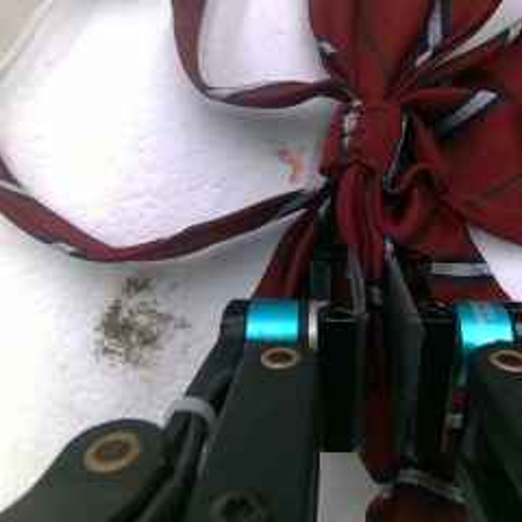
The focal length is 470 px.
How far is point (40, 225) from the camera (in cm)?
10.9
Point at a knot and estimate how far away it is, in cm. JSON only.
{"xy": [368, 125], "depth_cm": 9.6}
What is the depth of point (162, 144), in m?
0.123
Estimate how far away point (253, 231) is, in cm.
11.3
